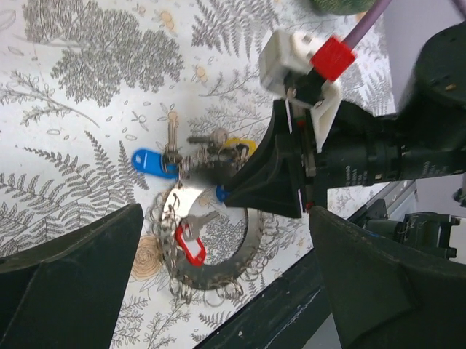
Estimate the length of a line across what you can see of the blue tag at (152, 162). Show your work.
Actual size: about 4.5 cm
Edges: (131, 157), (177, 170)
Size in pixels = sqrt((177 - 131)^2 + (170 - 157)^2) = 48 px
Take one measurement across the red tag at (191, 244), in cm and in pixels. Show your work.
Actual size: about 2.1 cm
Edges: (183, 249), (200, 239)
Size in pixels = sqrt((200 - 183)^2 + (249 - 239)^2) = 20 px
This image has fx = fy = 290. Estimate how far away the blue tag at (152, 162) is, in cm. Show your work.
Distance from the camera = focal length * actual size / size in pixels = 290 * 4.5 / 48 = 27.2 cm
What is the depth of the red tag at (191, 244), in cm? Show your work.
Distance from the camera = focal length * actual size / size in pixels = 290 * 2.1 / 20 = 30.4 cm
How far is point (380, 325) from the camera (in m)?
0.080
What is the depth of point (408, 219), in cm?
46.3
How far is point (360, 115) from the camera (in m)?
0.216
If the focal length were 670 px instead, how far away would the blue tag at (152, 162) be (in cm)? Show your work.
Distance from the camera = focal length * actual size / size in pixels = 670 * 4.5 / 48 = 62.8 cm
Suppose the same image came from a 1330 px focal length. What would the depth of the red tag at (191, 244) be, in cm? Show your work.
Distance from the camera = focal length * actual size / size in pixels = 1330 * 2.1 / 20 = 139.7 cm
